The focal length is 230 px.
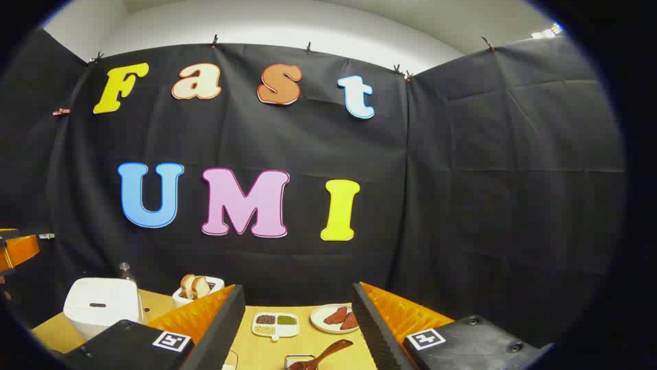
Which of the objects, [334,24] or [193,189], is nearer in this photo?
[193,189]

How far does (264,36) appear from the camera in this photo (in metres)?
0.996

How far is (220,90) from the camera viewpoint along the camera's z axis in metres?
0.863

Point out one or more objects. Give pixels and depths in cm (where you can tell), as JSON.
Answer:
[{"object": "bread slice", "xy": [197, 291], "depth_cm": 50.9}, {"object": "divided dish", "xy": [275, 325], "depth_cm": 60.4}, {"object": "plate", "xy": [318, 317], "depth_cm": 68.1}, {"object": "rice cooker", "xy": [100, 304]}]

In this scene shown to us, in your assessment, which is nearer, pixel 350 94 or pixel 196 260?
pixel 196 260

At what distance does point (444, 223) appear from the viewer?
0.907 m

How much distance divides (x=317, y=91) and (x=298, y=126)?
10.41 inches

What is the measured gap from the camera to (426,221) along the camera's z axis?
99.8 cm

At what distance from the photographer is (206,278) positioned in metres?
0.640

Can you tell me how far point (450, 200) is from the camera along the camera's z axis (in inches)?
35.64

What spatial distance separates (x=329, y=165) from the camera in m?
1.025

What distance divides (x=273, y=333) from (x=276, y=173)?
720 millimetres

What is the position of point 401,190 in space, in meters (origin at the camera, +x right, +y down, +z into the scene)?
(0.396, 0.032, 1.155)

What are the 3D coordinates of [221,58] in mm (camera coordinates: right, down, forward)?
(-516, -748, 857)

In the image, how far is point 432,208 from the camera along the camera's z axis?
3.237ft

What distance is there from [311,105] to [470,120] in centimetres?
79.5

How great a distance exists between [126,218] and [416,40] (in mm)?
2623

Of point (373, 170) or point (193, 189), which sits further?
point (373, 170)
